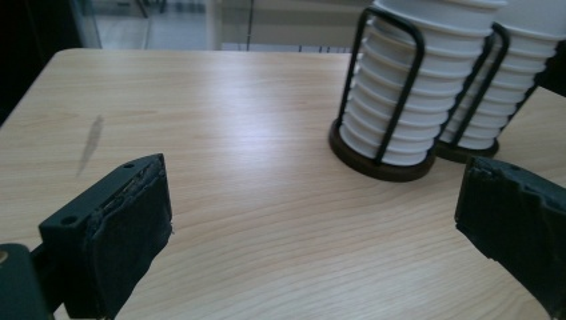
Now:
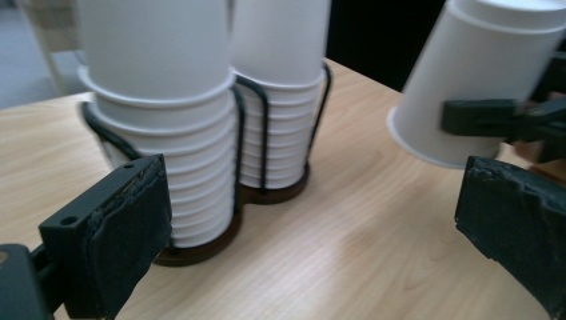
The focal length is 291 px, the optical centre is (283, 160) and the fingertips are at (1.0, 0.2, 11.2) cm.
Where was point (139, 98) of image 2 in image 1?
out of view
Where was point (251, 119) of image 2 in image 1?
[483, 68]
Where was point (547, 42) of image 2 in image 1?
out of view
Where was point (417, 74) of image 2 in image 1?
out of view
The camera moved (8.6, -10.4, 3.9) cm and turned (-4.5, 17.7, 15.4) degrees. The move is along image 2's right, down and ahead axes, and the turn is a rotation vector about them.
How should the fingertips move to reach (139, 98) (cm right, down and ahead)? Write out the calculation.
Match in image 1: out of view, so can't triangulate
Depth by eye ≈ 15.0 cm
Right of the camera = (x - centre x) × depth / focal length = (139 - 283) × 15.0 / 291 = -7.4 cm
Down from the camera = (y - centre y) × depth / focal length = (98 - 160) × 15.0 / 291 = -3.2 cm
From the fingertips = (right, down, depth) - fingertips = (-7.4, -3.2, 15.0) - (1.0, 0.2, 11.2) = (-8.4, -3.4, 3.8) cm
Is that point where the fingertips would close? no
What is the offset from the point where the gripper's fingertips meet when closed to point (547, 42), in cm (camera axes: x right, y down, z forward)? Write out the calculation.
Match in image 1: out of view, so can't triangulate
Depth by eye ≈ 16.2 cm
Right of the camera ≈ 14.9 cm
Down from the camera ≈ -6.7 cm
From the fingertips = (right, down, depth) - fingertips = (14.9, -6.7, 16.2) - (1.0, 0.2, 11.2) = (13.9, -6.9, 5.0) cm
Is that point where the fingertips would close? no
